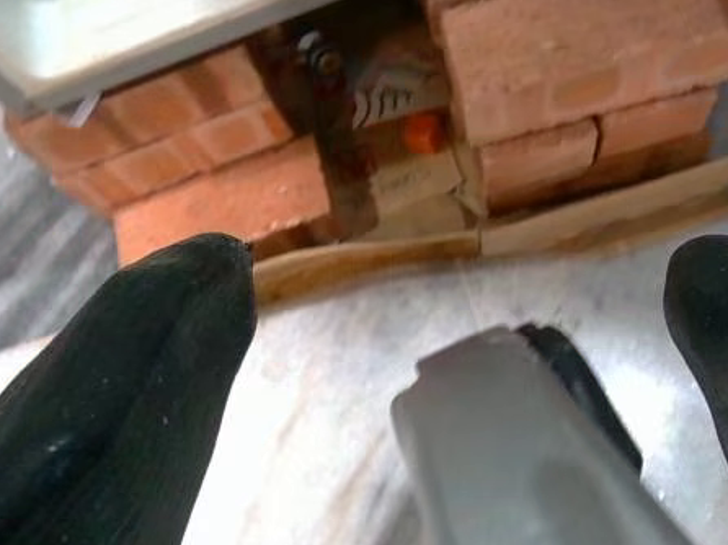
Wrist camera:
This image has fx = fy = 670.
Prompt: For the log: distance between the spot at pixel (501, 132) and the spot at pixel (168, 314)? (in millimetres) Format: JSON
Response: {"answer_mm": 434}

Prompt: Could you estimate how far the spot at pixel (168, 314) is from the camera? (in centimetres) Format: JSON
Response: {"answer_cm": 7.5}

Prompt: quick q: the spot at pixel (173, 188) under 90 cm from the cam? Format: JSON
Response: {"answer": true}

